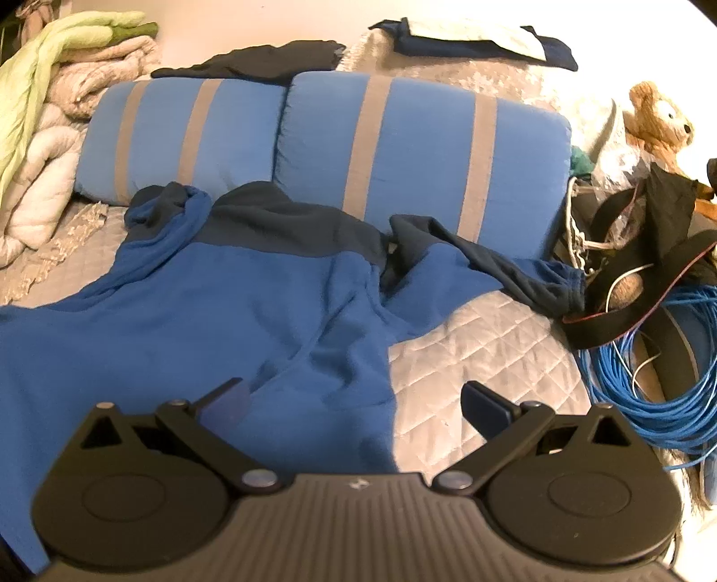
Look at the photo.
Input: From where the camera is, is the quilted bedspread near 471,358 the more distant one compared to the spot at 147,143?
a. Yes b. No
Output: b. No
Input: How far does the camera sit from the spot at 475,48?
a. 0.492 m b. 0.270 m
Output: a. 0.492 m
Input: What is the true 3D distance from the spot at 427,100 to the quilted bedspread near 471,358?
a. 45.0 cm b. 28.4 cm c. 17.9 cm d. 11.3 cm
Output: a. 45.0 cm
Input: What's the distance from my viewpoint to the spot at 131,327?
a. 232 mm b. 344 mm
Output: b. 344 mm
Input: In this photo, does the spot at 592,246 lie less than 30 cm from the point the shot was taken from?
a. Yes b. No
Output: b. No
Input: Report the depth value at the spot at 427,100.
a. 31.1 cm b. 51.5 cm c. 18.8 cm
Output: b. 51.5 cm
